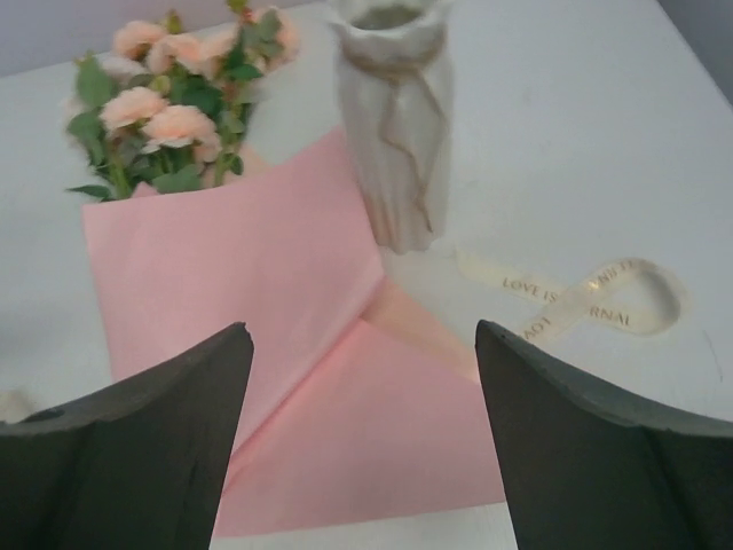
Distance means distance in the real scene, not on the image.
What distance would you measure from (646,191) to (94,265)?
1.891 feet

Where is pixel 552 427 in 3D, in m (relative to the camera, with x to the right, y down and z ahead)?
(0.037, 0.030, 0.089)

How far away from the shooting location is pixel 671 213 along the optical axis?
42.5cm

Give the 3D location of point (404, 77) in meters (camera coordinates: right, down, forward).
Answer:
(0.021, -0.114, 0.249)

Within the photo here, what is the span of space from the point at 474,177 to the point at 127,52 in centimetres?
45.5

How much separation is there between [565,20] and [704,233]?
1.044 feet

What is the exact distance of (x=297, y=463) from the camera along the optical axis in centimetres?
37.4

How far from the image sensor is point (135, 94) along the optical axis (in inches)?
18.60

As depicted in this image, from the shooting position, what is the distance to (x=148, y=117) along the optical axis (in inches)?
18.61

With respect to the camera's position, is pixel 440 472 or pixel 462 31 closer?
pixel 440 472

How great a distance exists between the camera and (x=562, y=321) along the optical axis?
395 millimetres

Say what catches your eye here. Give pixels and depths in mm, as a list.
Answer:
- slack pink paper [229, 285]: 451 mm

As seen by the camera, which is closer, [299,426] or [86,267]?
[299,426]

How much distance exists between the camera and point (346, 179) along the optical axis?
48.9 cm

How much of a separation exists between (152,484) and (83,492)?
0.070 ft

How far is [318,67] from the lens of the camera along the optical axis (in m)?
0.567

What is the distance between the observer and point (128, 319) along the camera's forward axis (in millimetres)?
451
